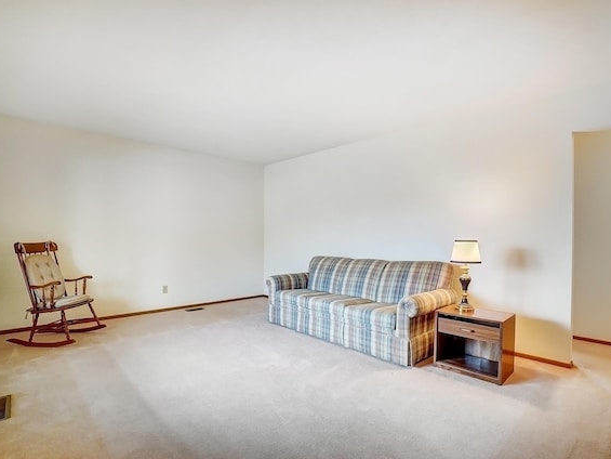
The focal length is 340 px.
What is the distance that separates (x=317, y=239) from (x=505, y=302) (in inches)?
111

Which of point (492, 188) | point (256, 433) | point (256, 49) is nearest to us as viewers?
point (256, 433)

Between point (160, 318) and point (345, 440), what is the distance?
11.7 ft

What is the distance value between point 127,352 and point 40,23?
8.97 feet

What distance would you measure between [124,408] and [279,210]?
426 cm

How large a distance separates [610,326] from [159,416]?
4.51 metres

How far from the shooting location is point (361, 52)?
8.05 ft

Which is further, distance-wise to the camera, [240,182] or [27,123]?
[240,182]

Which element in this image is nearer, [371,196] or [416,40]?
[416,40]

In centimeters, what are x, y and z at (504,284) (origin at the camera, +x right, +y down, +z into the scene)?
(200, 55, 337)

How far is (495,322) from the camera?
2.64 meters

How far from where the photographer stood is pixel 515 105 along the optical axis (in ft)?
10.9

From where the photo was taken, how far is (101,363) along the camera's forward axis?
120 inches

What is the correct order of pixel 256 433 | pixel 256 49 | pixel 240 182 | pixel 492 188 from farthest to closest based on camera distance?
pixel 240 182
pixel 492 188
pixel 256 49
pixel 256 433

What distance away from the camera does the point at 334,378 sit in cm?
273

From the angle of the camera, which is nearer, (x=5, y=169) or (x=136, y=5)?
(x=136, y=5)

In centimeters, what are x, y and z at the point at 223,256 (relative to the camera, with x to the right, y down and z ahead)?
(-141, 46, 592)

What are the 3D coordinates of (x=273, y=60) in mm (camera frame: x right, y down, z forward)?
(-243, -1285, 2598)

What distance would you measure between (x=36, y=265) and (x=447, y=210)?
4.59 m

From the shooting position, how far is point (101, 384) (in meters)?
2.61

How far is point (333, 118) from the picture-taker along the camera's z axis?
3.87 m

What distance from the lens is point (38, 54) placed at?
2.60 metres

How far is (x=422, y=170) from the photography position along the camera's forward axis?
4.04 m
